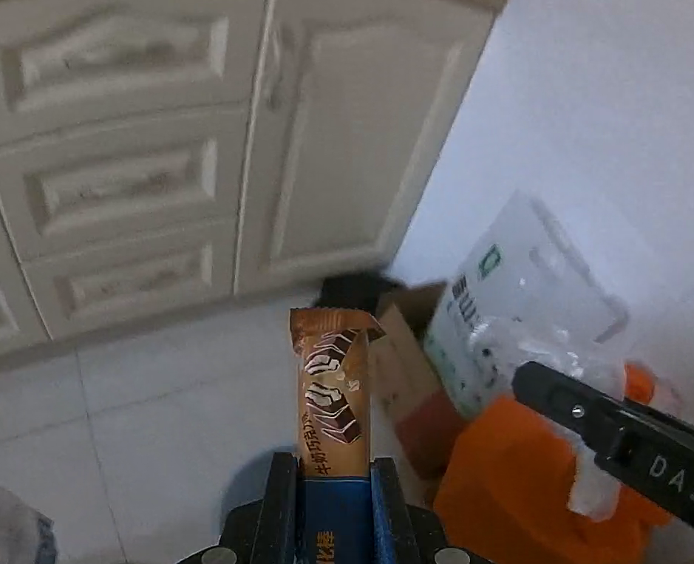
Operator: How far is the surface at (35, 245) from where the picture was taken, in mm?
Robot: about 660 mm
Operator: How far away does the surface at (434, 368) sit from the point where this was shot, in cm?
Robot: about 87.5 cm
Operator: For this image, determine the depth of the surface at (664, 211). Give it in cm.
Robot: about 53.9 cm
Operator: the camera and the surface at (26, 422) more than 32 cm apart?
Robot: yes
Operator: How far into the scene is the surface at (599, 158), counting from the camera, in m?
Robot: about 0.626 m
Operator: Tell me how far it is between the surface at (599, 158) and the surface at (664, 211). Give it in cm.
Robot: about 13.3 cm
